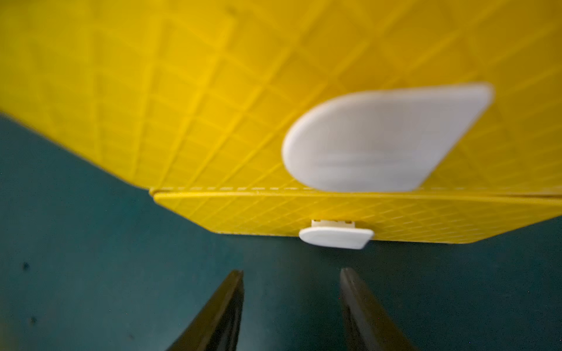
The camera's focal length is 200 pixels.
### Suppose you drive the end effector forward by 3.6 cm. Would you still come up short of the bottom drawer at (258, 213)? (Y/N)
N

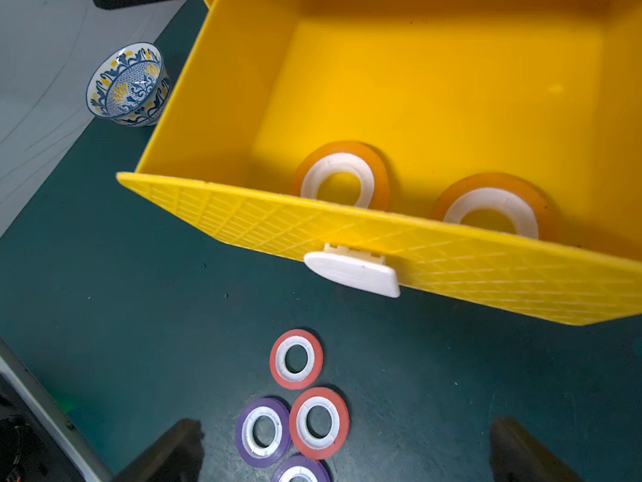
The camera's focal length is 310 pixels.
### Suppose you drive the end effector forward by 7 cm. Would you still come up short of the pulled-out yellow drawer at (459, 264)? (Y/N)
N

